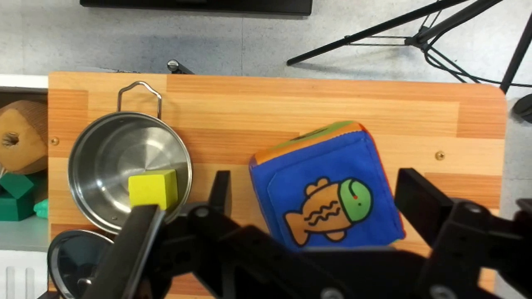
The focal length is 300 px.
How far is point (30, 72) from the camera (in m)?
0.86
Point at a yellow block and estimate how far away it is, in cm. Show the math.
Position in the image: (149, 188)
Edge pixels: (128, 192), (178, 189)
Apparent size = √((178 - 128)² + (192 - 189)²) = 50 px
Real size ≈ 4.1 cm
Distance from the camera = focal length × real size / apparent size = 300 × 4.1 / 50 = 24.6 cm
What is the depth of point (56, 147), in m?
0.28
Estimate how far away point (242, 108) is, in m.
0.27
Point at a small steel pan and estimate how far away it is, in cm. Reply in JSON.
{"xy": [124, 137], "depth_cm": 27.4}
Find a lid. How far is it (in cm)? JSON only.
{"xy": [77, 257], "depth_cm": 26.7}
